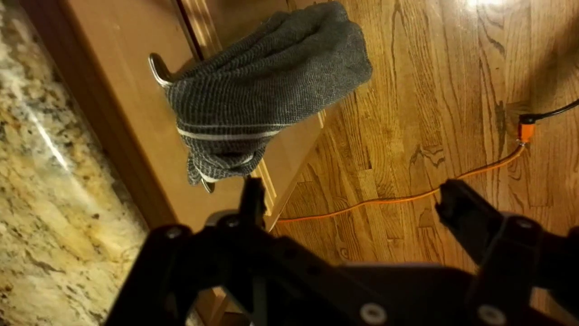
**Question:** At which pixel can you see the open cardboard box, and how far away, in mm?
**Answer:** no open cardboard box in view

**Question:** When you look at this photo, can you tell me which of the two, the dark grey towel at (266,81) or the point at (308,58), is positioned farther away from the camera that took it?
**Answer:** the point at (308,58)

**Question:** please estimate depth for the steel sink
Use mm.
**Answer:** not in the image

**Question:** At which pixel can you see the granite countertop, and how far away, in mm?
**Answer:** (67,195), 181 mm

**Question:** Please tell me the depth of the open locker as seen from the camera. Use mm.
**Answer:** not visible

